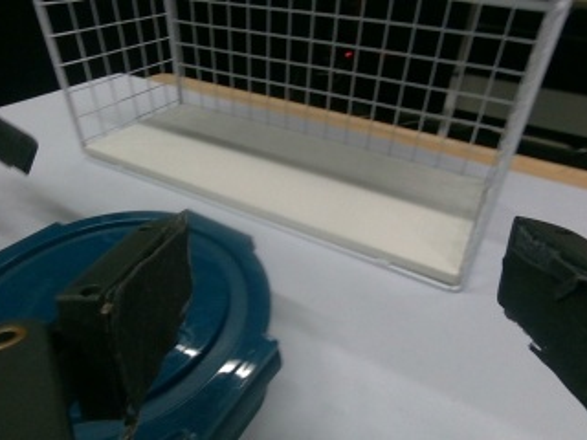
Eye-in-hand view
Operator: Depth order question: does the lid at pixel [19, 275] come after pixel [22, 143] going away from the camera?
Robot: Nope
